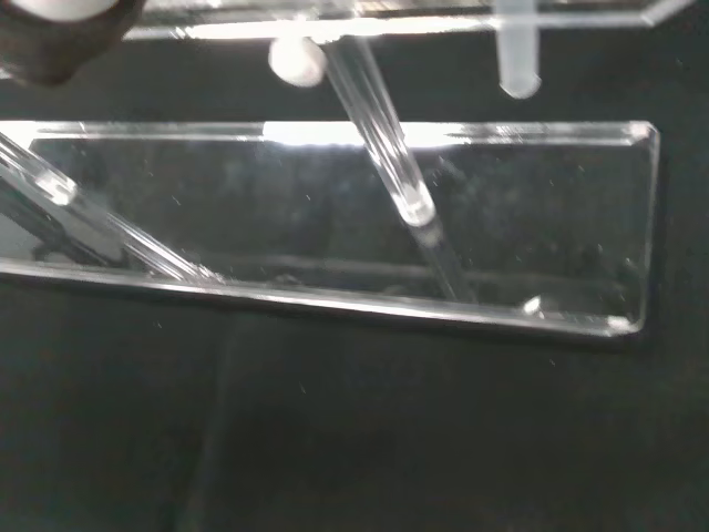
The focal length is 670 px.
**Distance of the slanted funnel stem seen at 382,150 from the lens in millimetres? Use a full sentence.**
The slanted funnel stem seen at 382,150 is at a depth of 246 millimetres.

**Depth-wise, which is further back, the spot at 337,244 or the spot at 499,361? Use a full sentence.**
Between the spot at 337,244 and the spot at 499,361, the more distant from the lens is the spot at 337,244.

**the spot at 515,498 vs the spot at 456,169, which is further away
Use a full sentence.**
Out of the spot at 515,498 and the spot at 456,169, the one further from the camera is the spot at 456,169.

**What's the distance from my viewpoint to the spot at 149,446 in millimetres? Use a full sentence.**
Measured from the camera, the spot at 149,446 is 307 millimetres away.

